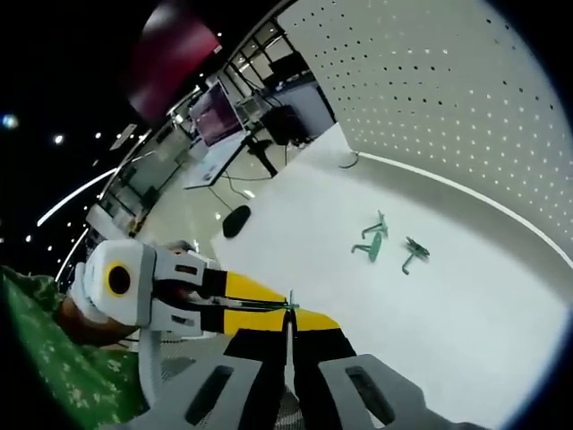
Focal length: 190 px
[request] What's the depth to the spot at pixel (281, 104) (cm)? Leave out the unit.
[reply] 221.7
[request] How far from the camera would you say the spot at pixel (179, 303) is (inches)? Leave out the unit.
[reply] 5.4
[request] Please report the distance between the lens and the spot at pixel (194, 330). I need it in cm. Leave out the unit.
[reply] 12.2
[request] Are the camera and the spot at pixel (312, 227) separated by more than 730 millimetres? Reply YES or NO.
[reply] NO
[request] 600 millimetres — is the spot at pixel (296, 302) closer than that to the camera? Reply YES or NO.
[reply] YES
